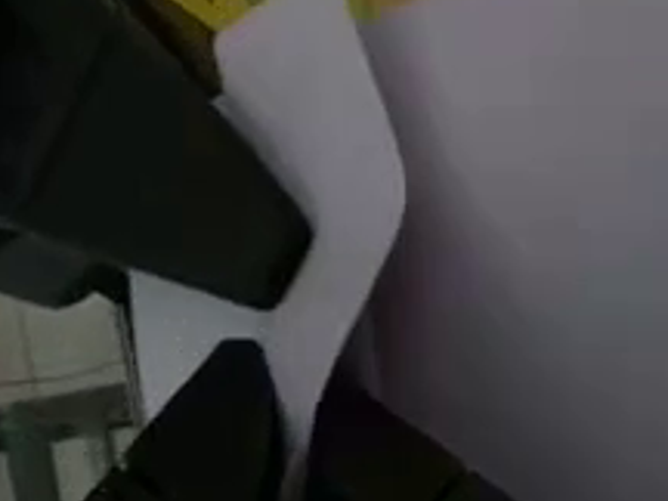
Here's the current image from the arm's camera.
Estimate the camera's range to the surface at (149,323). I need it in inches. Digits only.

5.2

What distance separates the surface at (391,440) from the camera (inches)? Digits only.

3.2

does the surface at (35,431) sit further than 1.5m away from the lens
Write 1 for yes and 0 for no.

1

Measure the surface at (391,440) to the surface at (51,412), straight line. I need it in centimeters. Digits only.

310.9

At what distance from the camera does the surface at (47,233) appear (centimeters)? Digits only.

12.0

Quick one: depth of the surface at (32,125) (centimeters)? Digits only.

12.0

